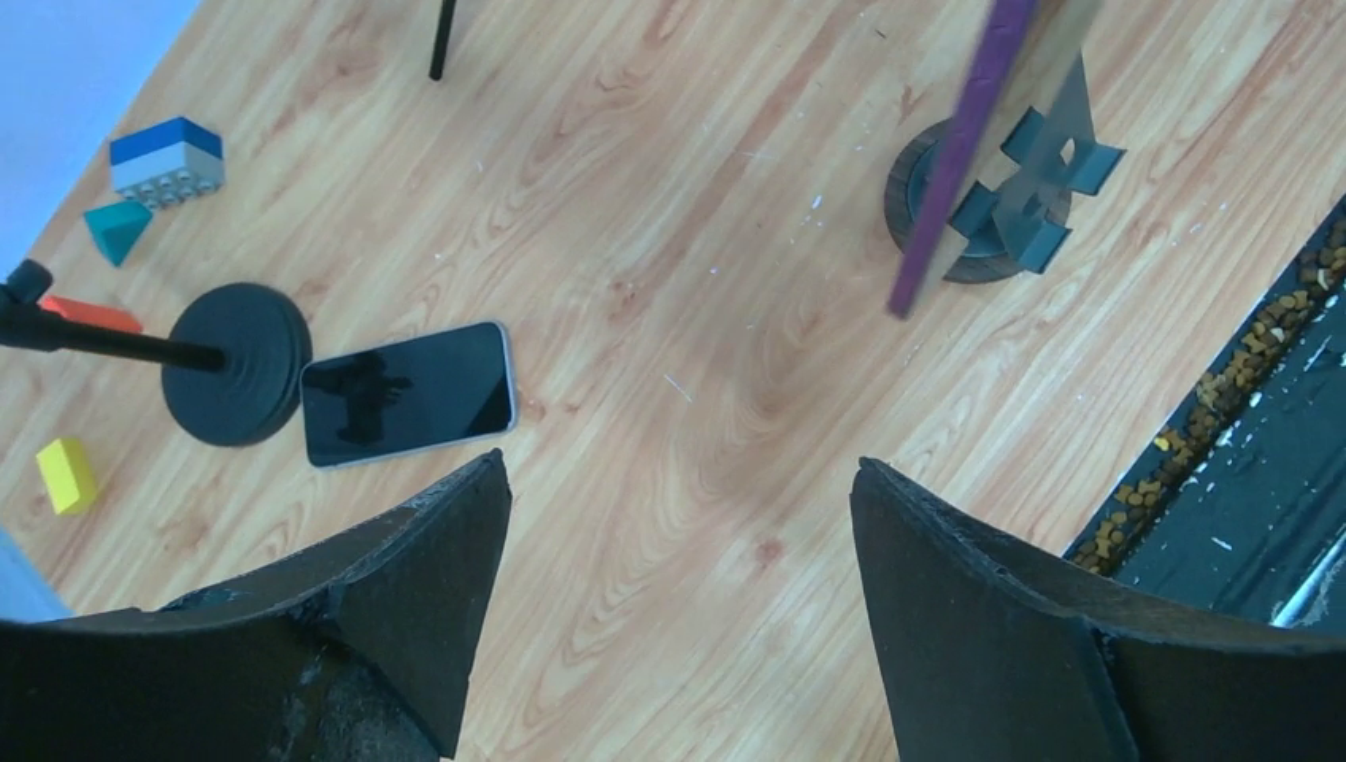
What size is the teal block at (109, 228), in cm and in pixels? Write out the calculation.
True span ≈ 3.9 cm
Opposite edges: (97, 247), (127, 202)
Span in the image = √((127 − 97)² + (247 − 202)²) = 54 px
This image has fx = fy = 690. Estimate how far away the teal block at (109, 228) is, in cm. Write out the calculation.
Depth = focal length × true span / span in the image = 690 × 3.9 / 54 = 49.8 cm
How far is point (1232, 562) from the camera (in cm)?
32.2
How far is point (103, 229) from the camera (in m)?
0.491
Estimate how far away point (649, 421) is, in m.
0.399
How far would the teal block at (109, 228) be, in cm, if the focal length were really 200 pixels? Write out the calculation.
Depth = focal length × true span / span in the image = 200 × 3.9 / 54 = 14.4 cm
